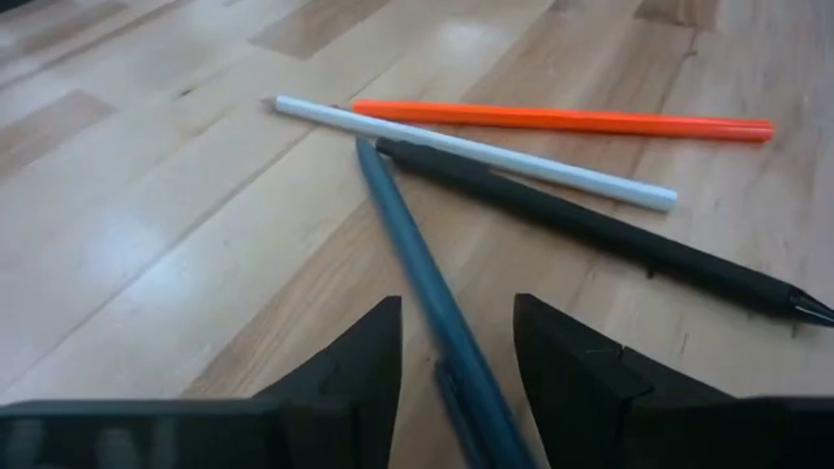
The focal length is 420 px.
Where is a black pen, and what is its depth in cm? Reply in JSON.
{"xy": [739, 284], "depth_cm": 11.5}
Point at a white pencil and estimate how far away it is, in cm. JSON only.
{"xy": [649, 196], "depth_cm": 14.0}
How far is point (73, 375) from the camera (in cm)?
11.7
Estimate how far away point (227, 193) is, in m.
0.16
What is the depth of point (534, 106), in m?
0.18
